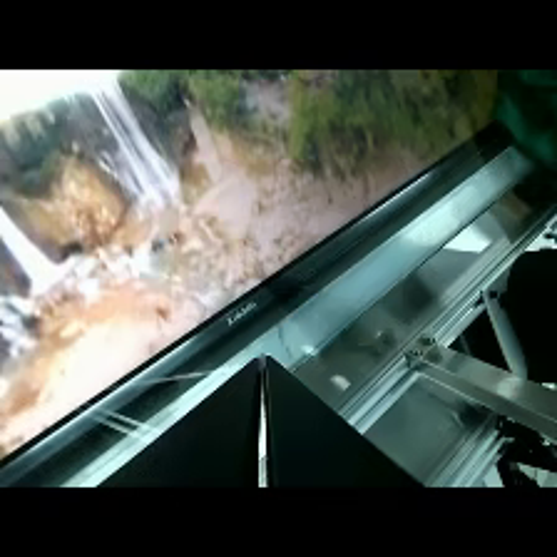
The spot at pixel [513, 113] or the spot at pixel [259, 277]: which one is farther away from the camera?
the spot at pixel [513, 113]
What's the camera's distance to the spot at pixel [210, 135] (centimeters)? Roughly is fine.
43 centimetres
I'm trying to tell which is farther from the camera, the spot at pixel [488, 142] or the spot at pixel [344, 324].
the spot at pixel [488, 142]
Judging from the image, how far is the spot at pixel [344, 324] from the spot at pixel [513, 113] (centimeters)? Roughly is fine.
33 centimetres
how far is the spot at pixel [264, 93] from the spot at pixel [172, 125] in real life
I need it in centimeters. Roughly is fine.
9 centimetres
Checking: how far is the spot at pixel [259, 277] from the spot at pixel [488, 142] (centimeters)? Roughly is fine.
34 centimetres
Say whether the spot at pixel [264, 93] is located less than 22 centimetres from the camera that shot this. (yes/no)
no
